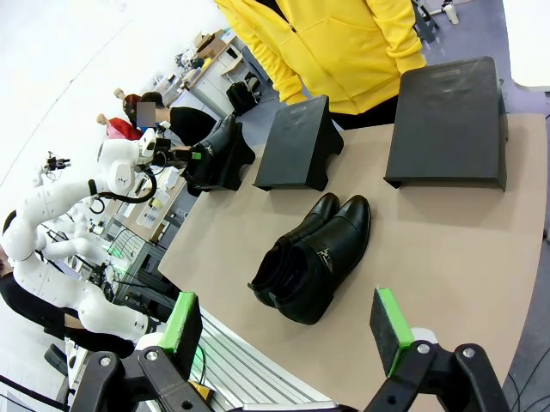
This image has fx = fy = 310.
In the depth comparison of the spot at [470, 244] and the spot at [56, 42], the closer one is the spot at [470, 244].
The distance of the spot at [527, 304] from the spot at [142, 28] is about 18.1 ft.
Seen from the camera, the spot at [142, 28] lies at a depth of 13.5 ft.
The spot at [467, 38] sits 6.1 ft from the camera.
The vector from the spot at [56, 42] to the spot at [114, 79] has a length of 4.0 ft.
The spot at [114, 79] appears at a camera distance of 13.5 ft.
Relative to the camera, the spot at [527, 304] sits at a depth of 1.0 ft.
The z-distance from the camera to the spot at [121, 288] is 6.1 ft.
